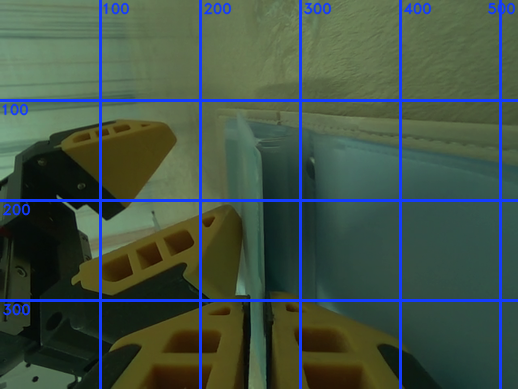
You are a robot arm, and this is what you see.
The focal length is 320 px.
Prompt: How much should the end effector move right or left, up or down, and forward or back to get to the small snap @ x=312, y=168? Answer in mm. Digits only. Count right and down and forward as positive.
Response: 16, -35, 23

